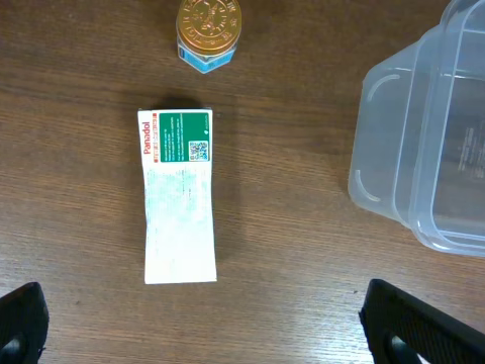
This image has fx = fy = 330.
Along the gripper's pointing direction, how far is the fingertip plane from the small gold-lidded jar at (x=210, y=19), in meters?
0.151 m.
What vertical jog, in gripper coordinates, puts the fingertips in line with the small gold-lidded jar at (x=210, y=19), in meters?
Up: 0.074 m.
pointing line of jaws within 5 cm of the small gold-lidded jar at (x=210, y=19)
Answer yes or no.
No.
